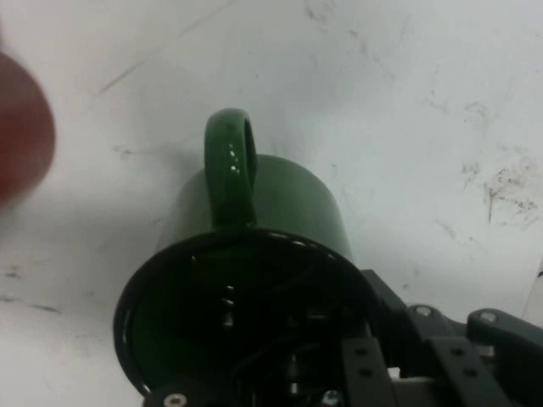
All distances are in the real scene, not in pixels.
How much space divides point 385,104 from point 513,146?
0.074m

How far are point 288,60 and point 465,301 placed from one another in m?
0.182

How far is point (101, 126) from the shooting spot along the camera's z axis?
0.294m

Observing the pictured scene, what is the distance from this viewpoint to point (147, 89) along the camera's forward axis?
0.285m

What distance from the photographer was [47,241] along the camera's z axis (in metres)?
0.321

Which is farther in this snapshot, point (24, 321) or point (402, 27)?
point (24, 321)

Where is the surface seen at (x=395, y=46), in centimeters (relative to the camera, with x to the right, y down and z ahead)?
(6.5, -8.2, 27.0)

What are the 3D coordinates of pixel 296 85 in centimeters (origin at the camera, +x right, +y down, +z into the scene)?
(1.3, -6.4, 28.0)

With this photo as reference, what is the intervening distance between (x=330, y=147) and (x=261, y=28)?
2.92 inches

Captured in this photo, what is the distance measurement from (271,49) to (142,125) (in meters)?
0.084

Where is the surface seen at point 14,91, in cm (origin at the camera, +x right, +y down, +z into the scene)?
(-13.8, -6.0, 27.8)

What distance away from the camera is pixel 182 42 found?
0.905ft

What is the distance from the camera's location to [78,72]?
0.285m

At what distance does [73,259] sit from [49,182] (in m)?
0.051

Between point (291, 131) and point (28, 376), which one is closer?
point (291, 131)

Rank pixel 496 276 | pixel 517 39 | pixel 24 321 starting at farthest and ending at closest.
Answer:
pixel 24 321 → pixel 496 276 → pixel 517 39

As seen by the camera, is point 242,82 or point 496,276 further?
point 496,276

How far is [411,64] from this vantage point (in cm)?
27.3

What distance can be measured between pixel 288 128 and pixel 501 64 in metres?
0.116

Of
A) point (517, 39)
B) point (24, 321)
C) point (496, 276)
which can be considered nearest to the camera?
point (517, 39)

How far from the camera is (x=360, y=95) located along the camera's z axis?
28.0cm

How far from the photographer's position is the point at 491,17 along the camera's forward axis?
0.263 m

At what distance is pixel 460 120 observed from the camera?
28.1 cm
